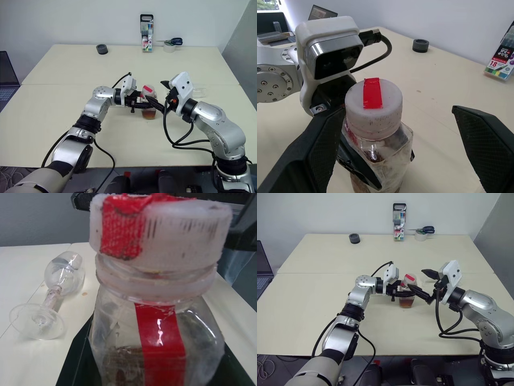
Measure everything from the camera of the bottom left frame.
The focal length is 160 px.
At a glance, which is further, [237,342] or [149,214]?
[237,342]

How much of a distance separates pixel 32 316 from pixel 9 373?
0.074 m

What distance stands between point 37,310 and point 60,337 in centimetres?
5.1

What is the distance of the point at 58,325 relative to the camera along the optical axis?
0.244 metres

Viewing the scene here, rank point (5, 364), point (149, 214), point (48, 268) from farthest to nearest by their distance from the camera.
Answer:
point (48, 268), point (5, 364), point (149, 214)

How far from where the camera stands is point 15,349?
0.219 metres

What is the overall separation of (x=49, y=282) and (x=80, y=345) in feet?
0.869

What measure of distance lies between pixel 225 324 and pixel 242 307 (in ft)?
0.188

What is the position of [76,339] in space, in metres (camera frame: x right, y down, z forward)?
(-0.022, 0.021, 0.067)

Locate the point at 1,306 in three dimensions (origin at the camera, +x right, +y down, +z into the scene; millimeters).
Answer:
(-239, 31, 295)

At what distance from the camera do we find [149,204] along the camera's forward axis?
8.5cm

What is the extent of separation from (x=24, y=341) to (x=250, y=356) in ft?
1.008

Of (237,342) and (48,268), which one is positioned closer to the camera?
(237,342)

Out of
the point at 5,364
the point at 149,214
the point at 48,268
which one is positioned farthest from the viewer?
the point at 48,268

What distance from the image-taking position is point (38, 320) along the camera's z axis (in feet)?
0.773

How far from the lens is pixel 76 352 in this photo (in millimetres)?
62

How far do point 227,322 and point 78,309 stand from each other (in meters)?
0.242

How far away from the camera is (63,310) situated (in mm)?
277

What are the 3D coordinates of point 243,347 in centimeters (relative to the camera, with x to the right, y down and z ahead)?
(15.1, 7.7, 20.7)

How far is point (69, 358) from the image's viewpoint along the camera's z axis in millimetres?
62

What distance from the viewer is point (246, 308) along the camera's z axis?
0.861ft

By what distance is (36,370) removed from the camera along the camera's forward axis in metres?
0.195

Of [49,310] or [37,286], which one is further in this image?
[37,286]
